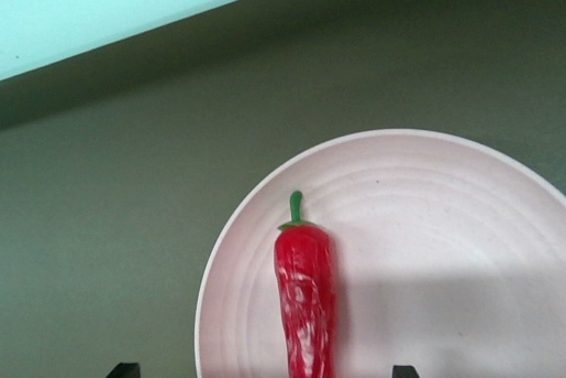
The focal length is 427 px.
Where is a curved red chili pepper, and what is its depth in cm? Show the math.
Location: (308, 328)
Endpoints: (284, 331), (335, 331)
Apparent size = 335 − 284 = 51 px
Real size ≈ 2.5 cm
Distance = focal length × real size ÷ apparent size = 427 × 2.5 ÷ 51 = 20.9 cm
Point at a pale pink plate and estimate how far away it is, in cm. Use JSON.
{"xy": [467, 275], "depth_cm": 19.5}
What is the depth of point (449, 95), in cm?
21.3
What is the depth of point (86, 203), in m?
0.311
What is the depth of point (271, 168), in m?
0.251
